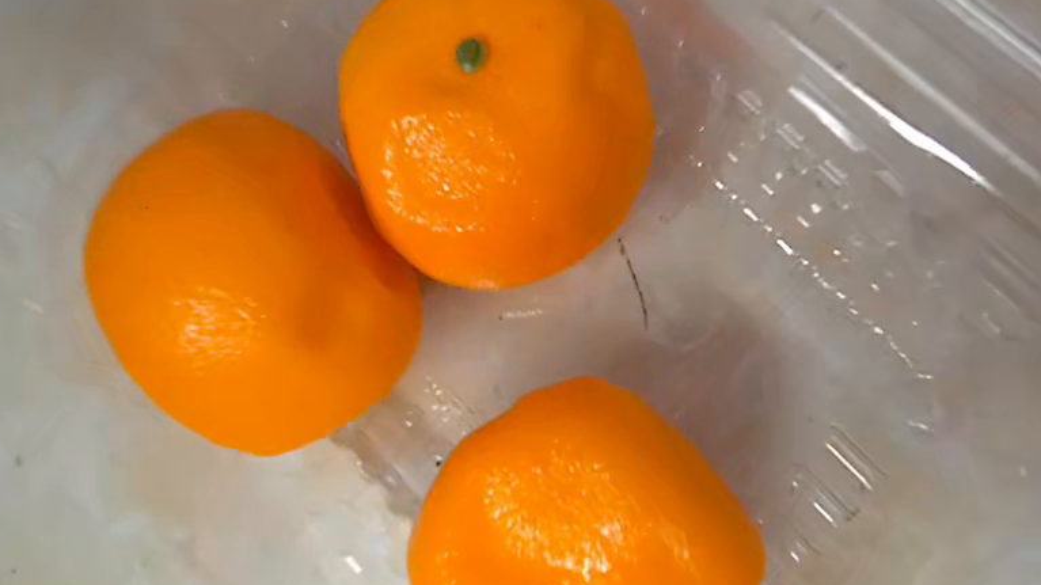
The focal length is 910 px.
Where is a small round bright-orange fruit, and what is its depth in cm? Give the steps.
Pixel: (258, 312)
Edges: (152, 146), (340, 427)
Size in pixels = sqrt((340 - 152)**2 + (427 - 146)**2) = 338 px
Actual size ~ 7.5 cm
Distance from the camera = focal length * actual size / size in pixels = 910 * 7.5 / 338 = 20.2 cm
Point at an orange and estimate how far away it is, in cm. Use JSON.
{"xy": [584, 555], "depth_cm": 18.0}
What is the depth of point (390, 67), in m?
0.209
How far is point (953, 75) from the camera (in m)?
0.239
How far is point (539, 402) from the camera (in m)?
0.192
